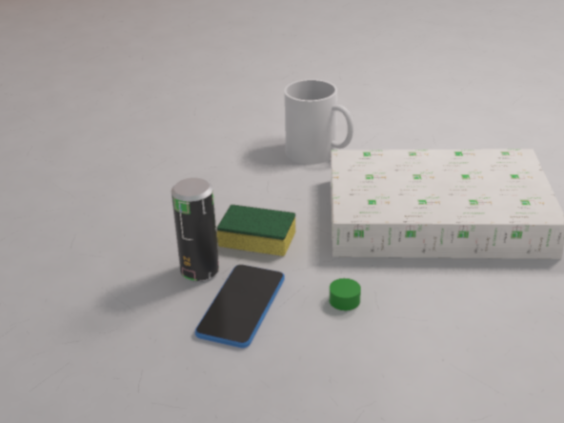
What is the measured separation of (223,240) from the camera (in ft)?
3.572

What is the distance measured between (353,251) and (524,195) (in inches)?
9.68

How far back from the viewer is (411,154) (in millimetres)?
1195

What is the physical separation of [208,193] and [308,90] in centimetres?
40.5

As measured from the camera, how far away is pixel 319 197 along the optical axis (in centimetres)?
120.3

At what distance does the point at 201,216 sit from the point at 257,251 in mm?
136

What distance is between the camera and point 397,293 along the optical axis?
1.006 m

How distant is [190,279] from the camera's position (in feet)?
3.374

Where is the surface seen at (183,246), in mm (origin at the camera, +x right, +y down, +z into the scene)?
(-127, 45, 1002)

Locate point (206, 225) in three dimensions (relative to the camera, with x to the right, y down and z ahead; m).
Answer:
(-0.096, 0.017, 0.986)

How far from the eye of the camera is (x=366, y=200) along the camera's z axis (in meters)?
1.090

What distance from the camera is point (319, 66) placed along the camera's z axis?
1.634 metres

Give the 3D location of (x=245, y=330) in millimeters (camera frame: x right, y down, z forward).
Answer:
(-44, 143, 939)

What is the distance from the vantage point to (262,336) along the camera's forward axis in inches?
37.06

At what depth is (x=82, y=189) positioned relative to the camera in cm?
124.0

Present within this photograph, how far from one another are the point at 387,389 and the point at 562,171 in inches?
22.24
